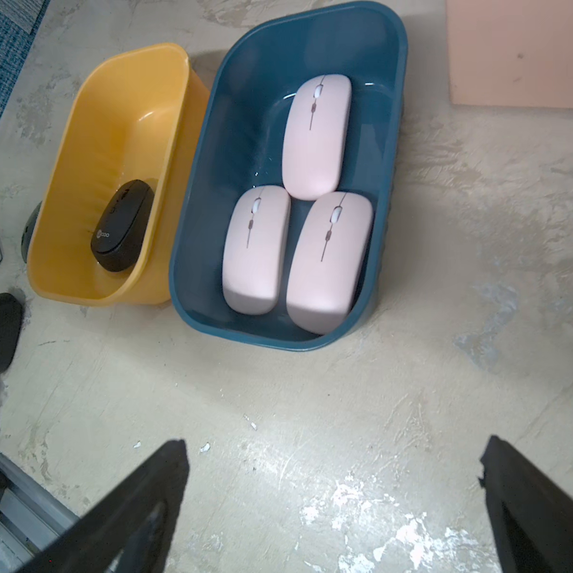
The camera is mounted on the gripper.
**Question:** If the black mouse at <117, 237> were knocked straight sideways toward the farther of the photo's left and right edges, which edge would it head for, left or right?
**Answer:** right

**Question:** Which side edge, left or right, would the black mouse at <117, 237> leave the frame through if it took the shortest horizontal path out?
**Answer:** left

